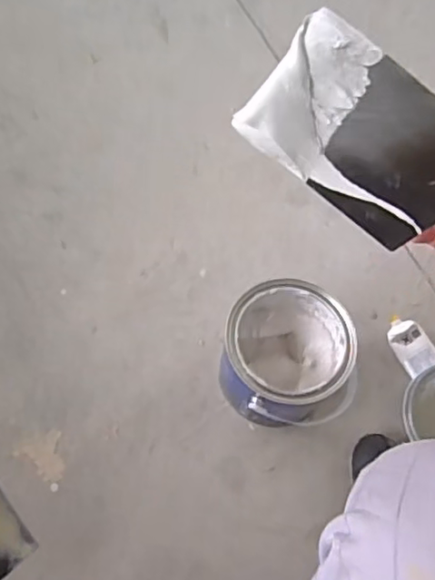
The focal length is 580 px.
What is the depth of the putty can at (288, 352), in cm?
73.7
